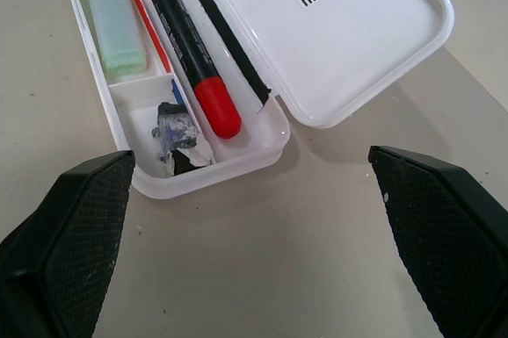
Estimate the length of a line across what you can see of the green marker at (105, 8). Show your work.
True size ≈ 2.6 cm
Opposite edges: (91, 11), (131, 3)
Apparent size = √((131 − 91)² + (11 − 3)²) = 41 px
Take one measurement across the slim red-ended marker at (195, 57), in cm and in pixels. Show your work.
True size ≈ 1.7 cm
Opposite edges: (182, 65), (207, 52)
Apparent size = √((207 − 182)² + (65 − 52)²) = 28 px
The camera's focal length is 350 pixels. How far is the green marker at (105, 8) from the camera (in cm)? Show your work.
Distance from the camera = focal length × true size ÷ apparent size = 350 × 2.6 ÷ 41 = 22.2 cm
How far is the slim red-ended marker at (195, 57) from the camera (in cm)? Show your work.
Distance from the camera = focal length × true size ÷ apparent size = 350 × 1.7 ÷ 28 = 21.2 cm
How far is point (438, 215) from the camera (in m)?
0.072
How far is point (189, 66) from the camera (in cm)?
21.1
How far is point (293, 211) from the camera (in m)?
0.180
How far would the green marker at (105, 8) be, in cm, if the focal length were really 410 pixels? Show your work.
Distance from the camera = focal length × true size ÷ apparent size = 410 × 2.6 ÷ 41 = 26.0 cm
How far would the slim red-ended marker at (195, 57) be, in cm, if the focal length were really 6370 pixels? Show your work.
Distance from the camera = focal length × true size ÷ apparent size = 6370 × 1.7 ÷ 28 = 386.8 cm
